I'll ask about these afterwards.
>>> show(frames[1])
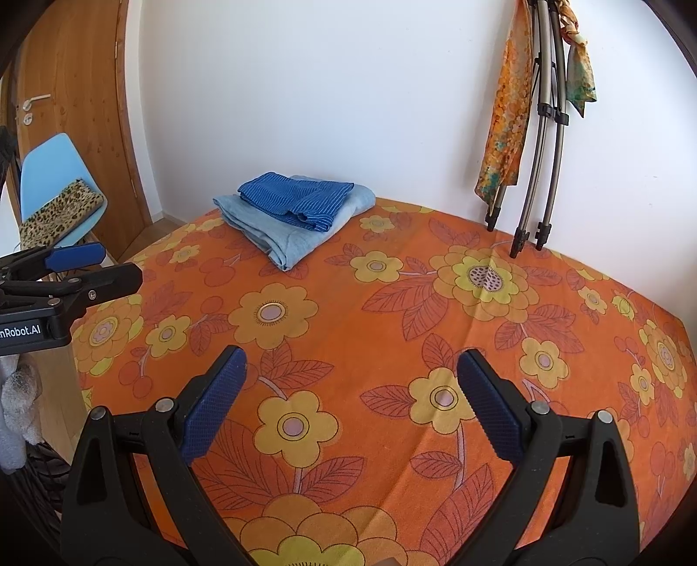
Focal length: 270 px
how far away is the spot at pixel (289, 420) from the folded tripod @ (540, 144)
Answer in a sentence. The distance of the folded tripod @ (540, 144) from the spot at pixel (289, 420) is about 18.4 in.
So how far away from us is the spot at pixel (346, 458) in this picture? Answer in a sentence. The camera's distance to the spot at pixel (346, 458) comes out to 6.8 in.
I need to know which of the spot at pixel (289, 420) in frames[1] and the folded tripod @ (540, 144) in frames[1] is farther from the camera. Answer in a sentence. Comparing the folded tripod @ (540, 144) in frames[1] and the spot at pixel (289, 420) in frames[1], the more distant object is the folded tripod @ (540, 144) in frames[1].
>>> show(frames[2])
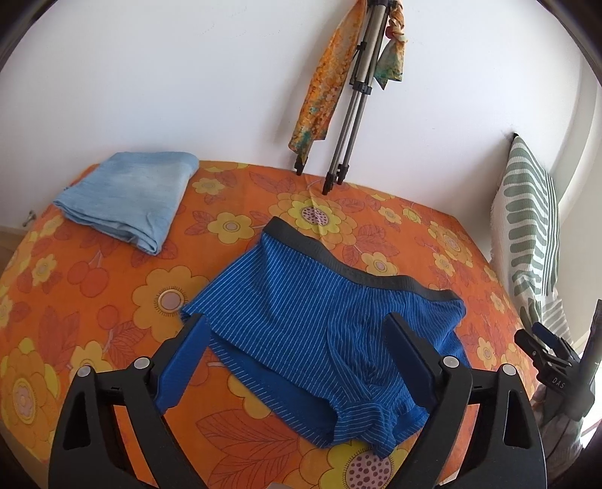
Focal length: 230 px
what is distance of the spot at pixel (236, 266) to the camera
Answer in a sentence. The camera's distance to the spot at pixel (236, 266) comes out to 11.5 in.
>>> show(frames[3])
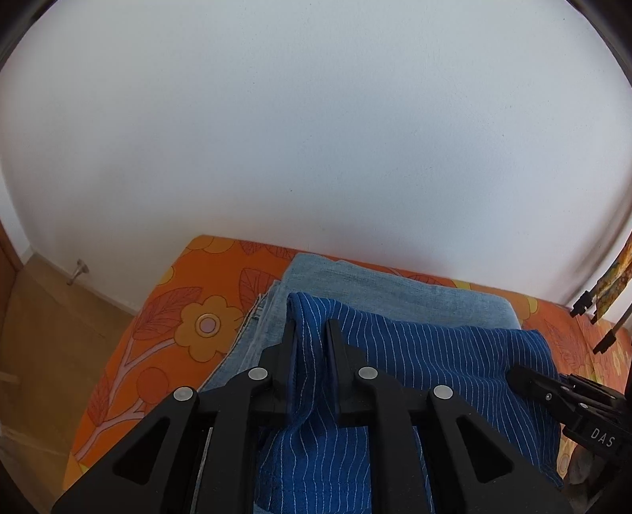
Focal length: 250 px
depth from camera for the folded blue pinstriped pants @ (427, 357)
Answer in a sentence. Measured from the camera, the folded blue pinstriped pants @ (427, 357) are 4.8 in away.
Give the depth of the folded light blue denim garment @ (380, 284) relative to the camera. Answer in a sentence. Looking through the camera, the folded light blue denim garment @ (380, 284) is about 7.1 in away.
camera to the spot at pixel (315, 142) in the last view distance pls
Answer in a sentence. The distance from the camera to the spot at pixel (315, 142) in the last view is 7.6 in.
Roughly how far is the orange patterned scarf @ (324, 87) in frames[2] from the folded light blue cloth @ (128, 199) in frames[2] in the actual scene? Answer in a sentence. A string stretched from the orange patterned scarf @ (324, 87) in frames[2] to the folded light blue cloth @ (128, 199) in frames[2] would measure 16.6 in.
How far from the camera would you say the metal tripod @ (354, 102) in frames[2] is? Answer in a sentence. The range from the camera to the metal tripod @ (354, 102) in frames[2] is 14.6 in.
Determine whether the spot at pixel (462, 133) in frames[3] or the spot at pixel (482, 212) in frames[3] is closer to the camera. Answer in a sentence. The nearer to the camera, of the spot at pixel (462, 133) in frames[3] and the spot at pixel (482, 212) in frames[3], is the spot at pixel (462, 133) in frames[3].
